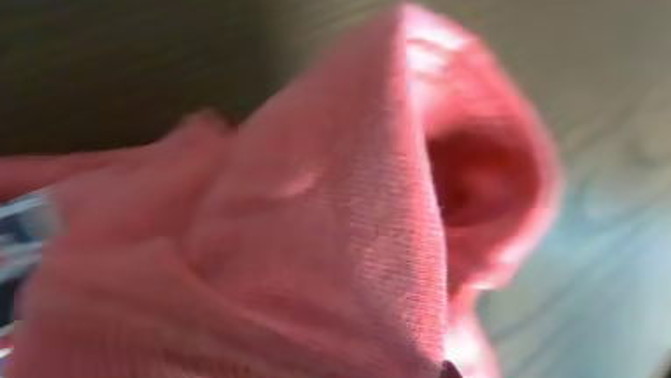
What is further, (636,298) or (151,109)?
(636,298)

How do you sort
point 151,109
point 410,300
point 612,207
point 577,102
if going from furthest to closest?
point 612,207, point 577,102, point 151,109, point 410,300

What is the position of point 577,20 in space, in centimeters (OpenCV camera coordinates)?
(12.8, -9.0, 28.7)

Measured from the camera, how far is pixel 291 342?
0.08 metres

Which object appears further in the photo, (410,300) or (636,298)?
(636,298)

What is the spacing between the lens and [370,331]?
8.0 cm

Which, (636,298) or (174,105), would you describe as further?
(636,298)

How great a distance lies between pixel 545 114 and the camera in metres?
0.28

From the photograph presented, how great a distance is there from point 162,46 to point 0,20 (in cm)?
3.7

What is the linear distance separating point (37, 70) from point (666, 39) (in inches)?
14.33

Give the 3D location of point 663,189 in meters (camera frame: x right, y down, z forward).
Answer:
(0.228, 0.001, 0.369)

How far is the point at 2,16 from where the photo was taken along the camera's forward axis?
0.14 metres

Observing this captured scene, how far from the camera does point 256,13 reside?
0.590 ft

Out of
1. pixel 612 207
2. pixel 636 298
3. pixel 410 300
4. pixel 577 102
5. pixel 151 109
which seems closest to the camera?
pixel 410 300

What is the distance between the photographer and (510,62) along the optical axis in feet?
0.84

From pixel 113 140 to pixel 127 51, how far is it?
24mm

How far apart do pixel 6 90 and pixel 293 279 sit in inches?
3.84

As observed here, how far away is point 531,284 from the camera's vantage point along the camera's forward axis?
0.28 meters

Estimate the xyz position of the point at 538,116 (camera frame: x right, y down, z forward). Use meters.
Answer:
(0.101, -0.036, 0.272)

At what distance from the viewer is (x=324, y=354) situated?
0.265ft

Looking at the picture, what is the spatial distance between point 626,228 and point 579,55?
12.3 cm

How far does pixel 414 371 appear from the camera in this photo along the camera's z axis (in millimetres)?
76
